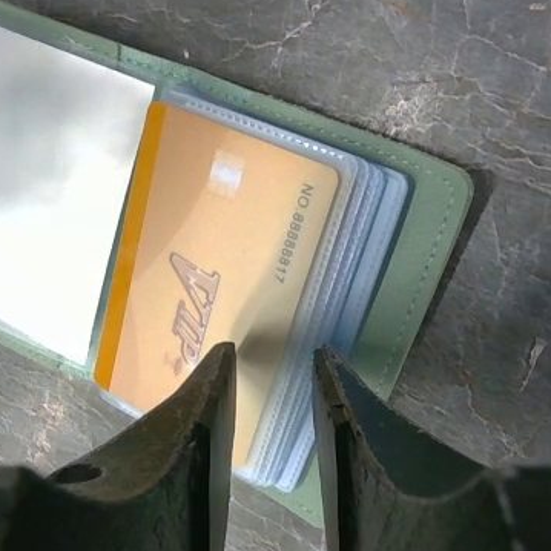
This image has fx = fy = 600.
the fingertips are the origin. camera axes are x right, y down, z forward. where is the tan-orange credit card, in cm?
-1.1, -3.7, -0.3
